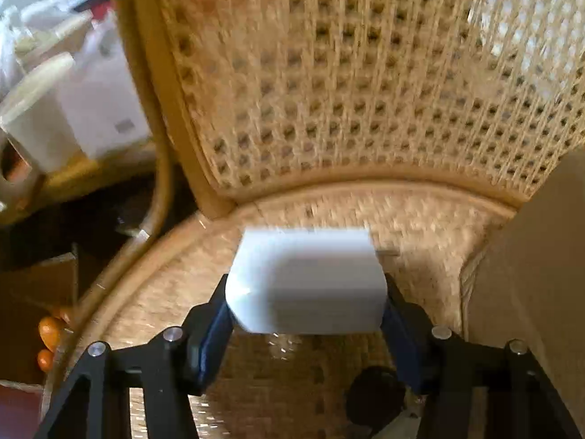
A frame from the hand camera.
**If you spun the picture half a turn, which of the key at (376, 393) or the white charger at (292, 280) would sit higher in the frame?
Options: the white charger | the key**
the key

**Does a push to the right in the image carry the woven chair seat at (271, 421) away from or toward the key at (376, 393)?
Options: toward | away from**
toward

**If I tell you to grab whichever is farther left in the image, which do you take, the woven chair seat at (271, 421) or the key at (376, 393)?
Options: the key | the woven chair seat**
the woven chair seat

